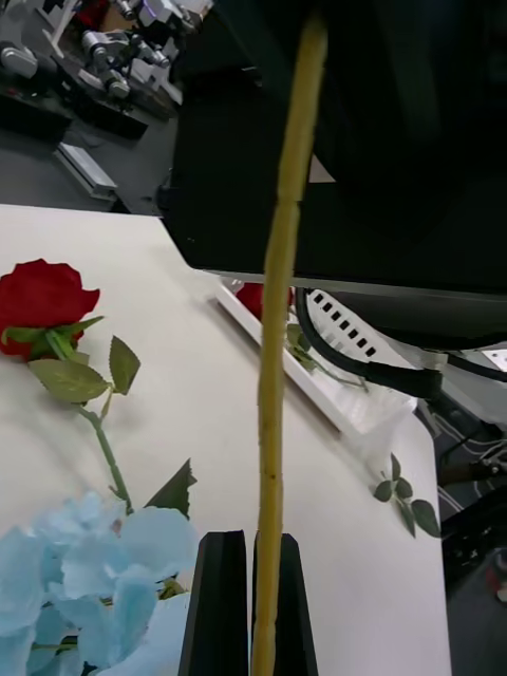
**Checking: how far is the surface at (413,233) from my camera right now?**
approximately 7.6 cm

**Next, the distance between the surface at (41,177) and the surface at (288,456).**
approximately 232.5 cm

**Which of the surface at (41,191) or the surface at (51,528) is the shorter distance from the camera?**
the surface at (51,528)

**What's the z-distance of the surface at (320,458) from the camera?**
approximately 55.8 cm

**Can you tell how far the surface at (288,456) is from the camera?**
approximately 51.1 cm

